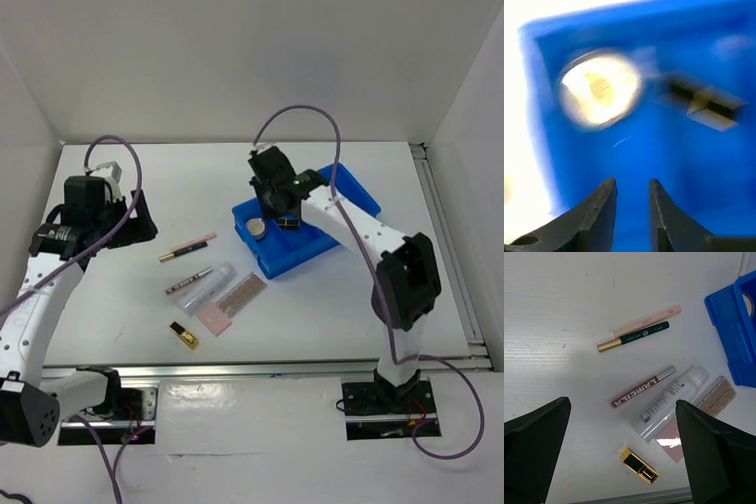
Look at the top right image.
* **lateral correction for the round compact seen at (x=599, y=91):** Left.
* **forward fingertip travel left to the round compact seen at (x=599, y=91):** 4.6 in.
